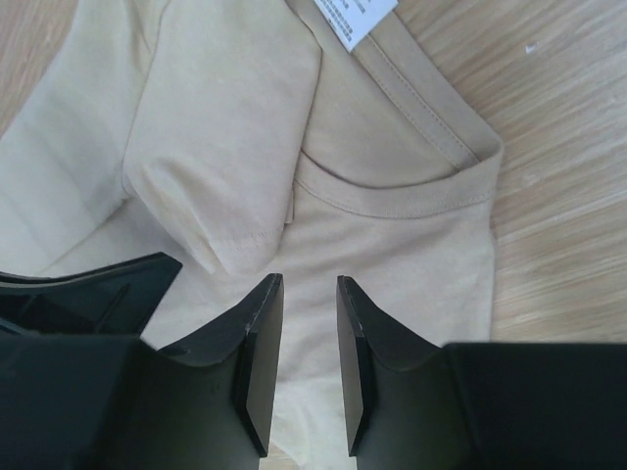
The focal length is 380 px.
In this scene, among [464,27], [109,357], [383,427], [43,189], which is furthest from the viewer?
[43,189]

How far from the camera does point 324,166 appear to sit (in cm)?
22.1

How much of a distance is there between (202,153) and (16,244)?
1.104 ft

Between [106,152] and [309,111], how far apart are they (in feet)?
0.608

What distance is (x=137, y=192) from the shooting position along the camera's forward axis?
0.296 meters

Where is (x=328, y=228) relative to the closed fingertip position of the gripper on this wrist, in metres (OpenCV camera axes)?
(0.011, -0.022, 0.085)

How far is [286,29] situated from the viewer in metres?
0.197

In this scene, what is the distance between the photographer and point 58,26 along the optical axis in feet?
0.887

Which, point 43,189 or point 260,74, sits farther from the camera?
point 43,189

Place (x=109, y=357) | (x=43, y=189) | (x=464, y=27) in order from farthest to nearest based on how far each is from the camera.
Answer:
(x=43, y=189) → (x=464, y=27) → (x=109, y=357)

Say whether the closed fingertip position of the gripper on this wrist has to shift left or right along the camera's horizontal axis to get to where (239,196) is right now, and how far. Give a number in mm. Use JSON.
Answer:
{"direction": "left", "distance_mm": 45}

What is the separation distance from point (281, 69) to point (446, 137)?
9.4 centimetres

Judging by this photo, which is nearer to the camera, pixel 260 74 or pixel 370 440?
pixel 370 440

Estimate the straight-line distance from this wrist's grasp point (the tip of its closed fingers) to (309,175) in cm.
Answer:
9.3

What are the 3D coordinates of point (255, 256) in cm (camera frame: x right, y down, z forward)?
(-3.7, 1.3, 24.0)

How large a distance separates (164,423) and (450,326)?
0.206 m

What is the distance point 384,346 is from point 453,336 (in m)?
0.166

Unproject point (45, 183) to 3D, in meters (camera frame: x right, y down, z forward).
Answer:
(-0.255, -0.048, 0.359)

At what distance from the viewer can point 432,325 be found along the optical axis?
228mm

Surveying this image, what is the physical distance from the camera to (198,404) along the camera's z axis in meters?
0.053

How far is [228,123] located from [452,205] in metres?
0.140

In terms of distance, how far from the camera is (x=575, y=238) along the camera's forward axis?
177 millimetres

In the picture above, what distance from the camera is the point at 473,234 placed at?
18.7 centimetres

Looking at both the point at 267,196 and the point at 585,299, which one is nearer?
the point at 585,299

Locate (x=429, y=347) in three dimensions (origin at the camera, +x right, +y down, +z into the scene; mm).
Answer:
(24, 23, 79)

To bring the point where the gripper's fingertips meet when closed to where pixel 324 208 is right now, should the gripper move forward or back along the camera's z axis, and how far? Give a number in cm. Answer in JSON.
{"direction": "forward", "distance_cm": 8.1}

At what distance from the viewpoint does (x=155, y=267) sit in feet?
0.843
